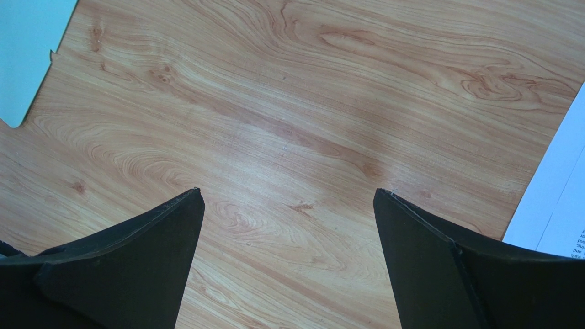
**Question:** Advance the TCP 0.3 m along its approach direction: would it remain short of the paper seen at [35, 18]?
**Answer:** no

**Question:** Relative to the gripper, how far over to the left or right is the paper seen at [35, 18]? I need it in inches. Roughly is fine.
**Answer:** left 11 in

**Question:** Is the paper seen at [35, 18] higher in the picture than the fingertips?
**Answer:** yes

